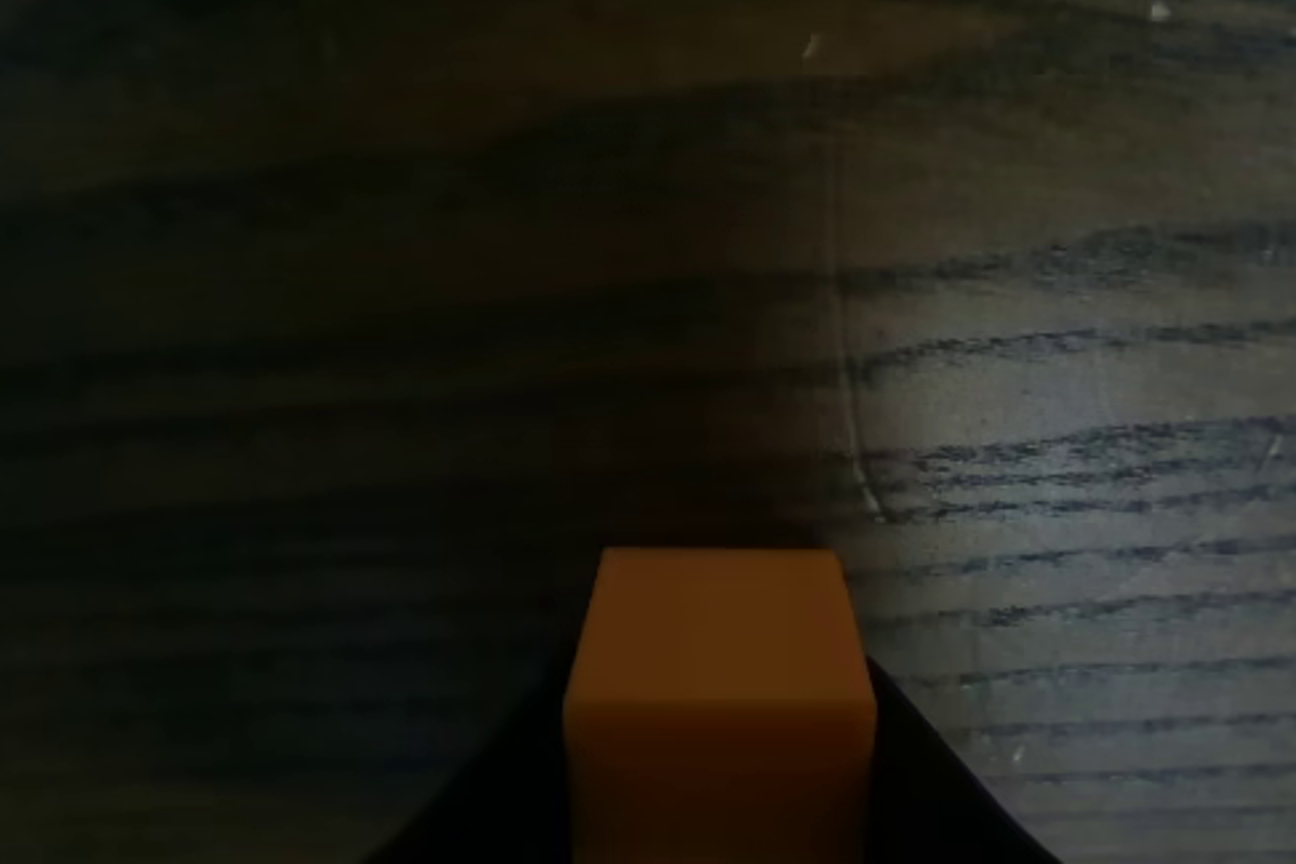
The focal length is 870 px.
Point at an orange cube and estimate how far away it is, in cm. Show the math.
Location: (716, 694)
Opposite edges: (566, 706), (873, 706)
Apparent size = 873 - 566 = 307 px
True size ≈ 2.6 cm
Depth = focal length · true size / apparent size = 870 · 2.6 / 307 = 7.4 cm
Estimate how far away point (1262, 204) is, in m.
0.09
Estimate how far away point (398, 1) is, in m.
0.08
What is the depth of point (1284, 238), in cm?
8.8
